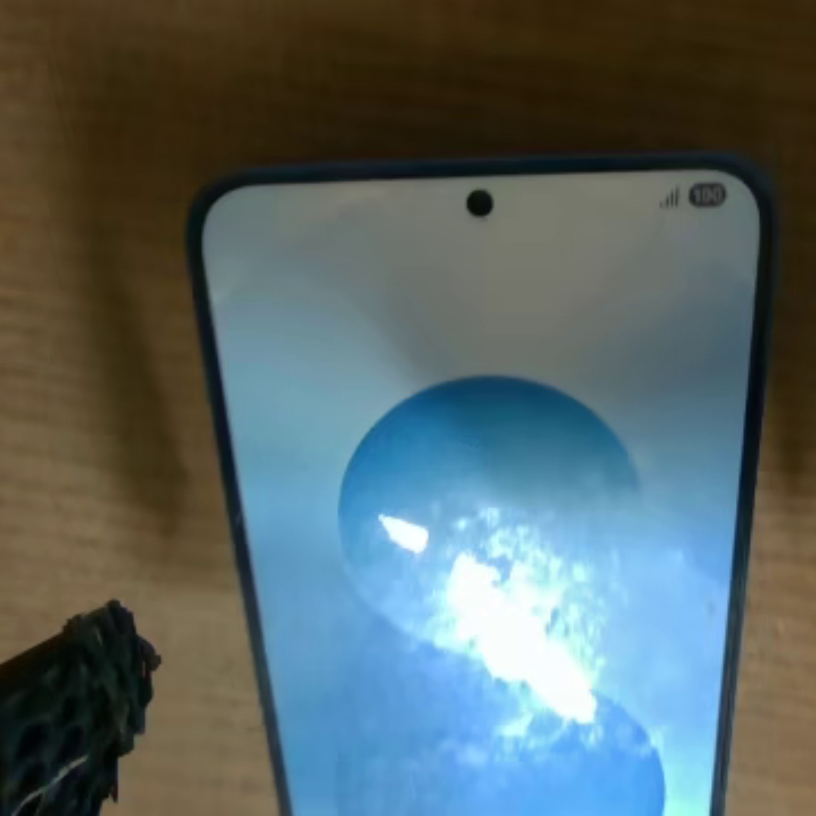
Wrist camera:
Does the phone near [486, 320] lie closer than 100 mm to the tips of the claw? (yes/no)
Yes
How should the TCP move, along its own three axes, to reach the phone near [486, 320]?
Right: 1 mm, up: 41 mm, forward: 19 mm
